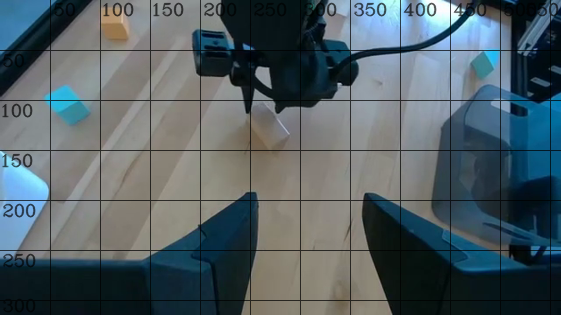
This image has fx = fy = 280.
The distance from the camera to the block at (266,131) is 38.5 cm.
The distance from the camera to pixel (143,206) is 34.0 cm.
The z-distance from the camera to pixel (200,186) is 36.0 cm.
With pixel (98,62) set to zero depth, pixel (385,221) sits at -31.6 cm.
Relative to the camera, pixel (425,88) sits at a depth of 48.5 cm.
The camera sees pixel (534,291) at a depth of 3.9 cm.
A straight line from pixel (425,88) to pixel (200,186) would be 40.4 cm long.
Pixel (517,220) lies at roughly 40.7 cm from the camera.
